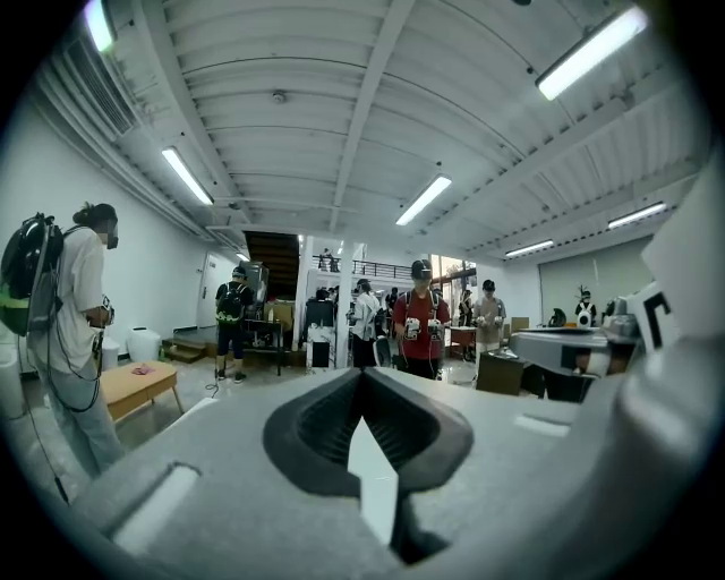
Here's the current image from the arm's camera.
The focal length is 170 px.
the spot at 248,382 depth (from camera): 1.92 m
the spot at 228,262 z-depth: 4.33 m
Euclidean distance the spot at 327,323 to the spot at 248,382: 1.66 m
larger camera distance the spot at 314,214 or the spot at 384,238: the spot at 384,238
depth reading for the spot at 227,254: 4.19 m
